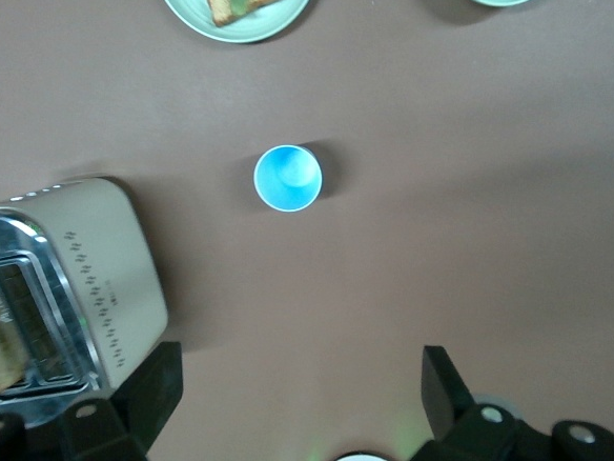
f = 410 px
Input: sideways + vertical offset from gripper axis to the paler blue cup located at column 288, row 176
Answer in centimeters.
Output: You'd move 4 centimeters to the left and 8 centimeters up.
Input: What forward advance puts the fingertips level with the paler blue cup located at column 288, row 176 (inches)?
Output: Around 15 inches to go.
